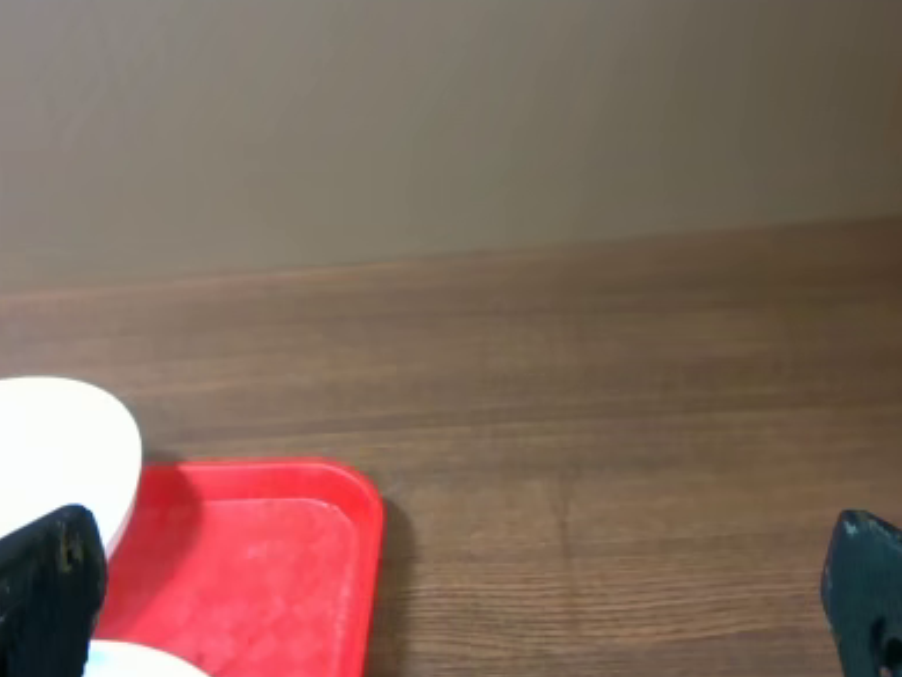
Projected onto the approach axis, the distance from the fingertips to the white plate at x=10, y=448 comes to 24.5 centimetres.
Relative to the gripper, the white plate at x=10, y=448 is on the left.
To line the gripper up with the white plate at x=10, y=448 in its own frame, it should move 24.1 centimetres left and 17.9 centimetres down.
